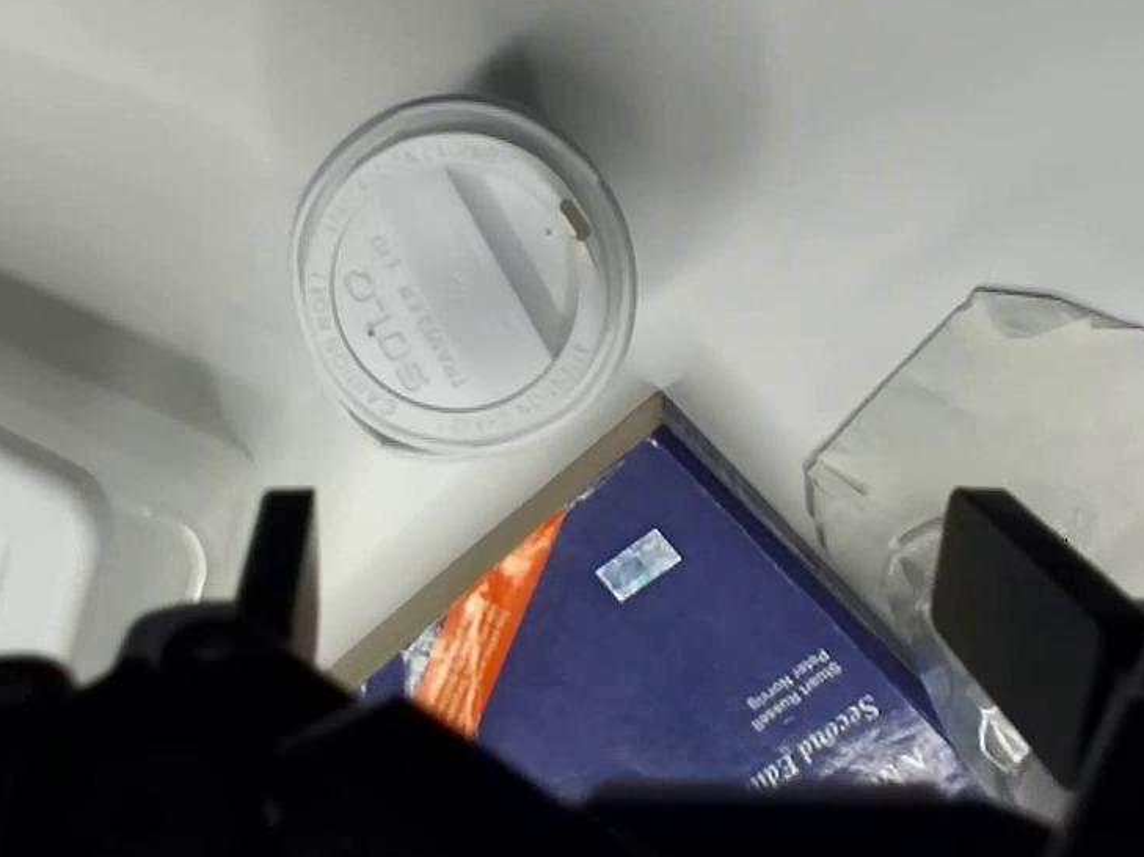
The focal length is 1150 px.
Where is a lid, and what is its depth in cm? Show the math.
Pixel: (465, 258)
Endpoints: (393, 111), (532, 437)
Apparent size = sqrt((532 - 393)^2 + (437 - 111)^2) = 354 px
Physical size: about 8.9 cm
Distance from the camera = focal length * physical size / apparent size = 1150 * 8.9 / 354 = 28.9 cm
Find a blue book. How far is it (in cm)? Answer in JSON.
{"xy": [653, 653], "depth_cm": 36.5}
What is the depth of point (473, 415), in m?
0.293
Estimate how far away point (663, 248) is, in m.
0.392
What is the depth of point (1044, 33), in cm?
35.7
